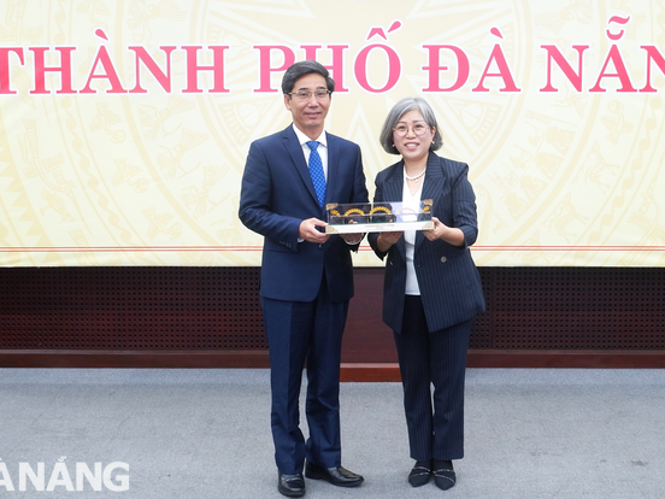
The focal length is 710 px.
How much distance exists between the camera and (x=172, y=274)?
4219 mm

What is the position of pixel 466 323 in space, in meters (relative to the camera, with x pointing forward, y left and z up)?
(2.64, -0.50, -0.28)

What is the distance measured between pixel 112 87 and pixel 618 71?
2692mm

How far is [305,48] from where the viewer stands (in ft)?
12.3

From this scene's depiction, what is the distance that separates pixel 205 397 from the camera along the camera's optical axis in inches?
147

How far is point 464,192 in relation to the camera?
2.55 m

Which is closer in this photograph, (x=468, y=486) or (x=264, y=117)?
(x=468, y=486)

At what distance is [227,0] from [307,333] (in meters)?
2.03

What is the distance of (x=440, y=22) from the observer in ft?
12.2

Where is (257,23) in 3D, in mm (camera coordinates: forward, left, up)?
(3760, 397, 1194)

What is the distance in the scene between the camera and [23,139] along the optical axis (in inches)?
153

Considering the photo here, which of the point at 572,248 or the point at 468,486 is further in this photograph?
the point at 572,248

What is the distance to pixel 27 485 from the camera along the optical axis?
270 cm

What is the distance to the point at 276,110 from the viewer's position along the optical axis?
12.5 ft

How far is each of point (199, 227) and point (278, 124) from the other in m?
0.71

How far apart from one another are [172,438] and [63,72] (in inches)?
80.0

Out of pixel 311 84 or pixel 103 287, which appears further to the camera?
pixel 103 287

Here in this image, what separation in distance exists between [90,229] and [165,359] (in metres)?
0.88

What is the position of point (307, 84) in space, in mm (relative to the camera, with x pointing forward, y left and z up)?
(2439, 84, 565)

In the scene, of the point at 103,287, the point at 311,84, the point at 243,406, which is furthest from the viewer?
the point at 103,287

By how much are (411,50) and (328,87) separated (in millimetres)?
1407

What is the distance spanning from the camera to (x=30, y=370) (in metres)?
4.20

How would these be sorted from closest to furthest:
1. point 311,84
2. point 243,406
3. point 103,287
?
point 311,84
point 243,406
point 103,287
